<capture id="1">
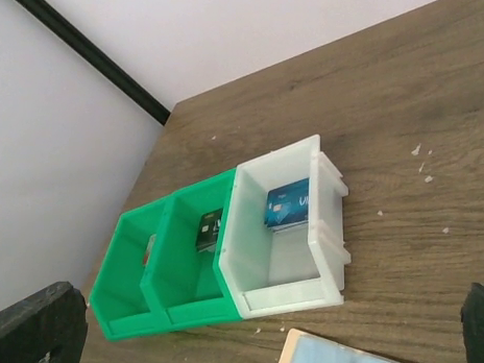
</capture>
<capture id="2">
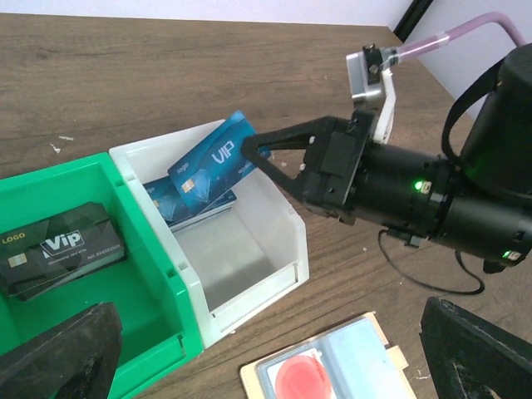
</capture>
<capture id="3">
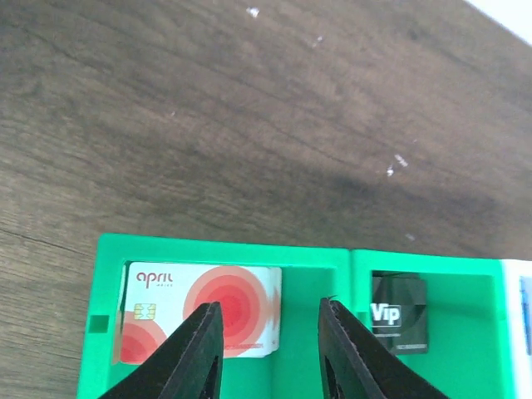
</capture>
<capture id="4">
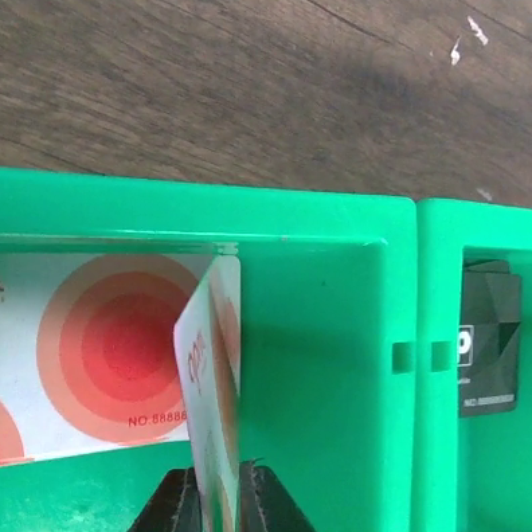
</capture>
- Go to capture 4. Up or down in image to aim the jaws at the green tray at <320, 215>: up
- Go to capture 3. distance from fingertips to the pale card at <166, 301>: 112mm
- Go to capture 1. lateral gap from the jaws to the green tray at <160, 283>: left 138mm
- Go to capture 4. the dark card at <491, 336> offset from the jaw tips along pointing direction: 103mm
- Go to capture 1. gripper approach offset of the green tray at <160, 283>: 319mm
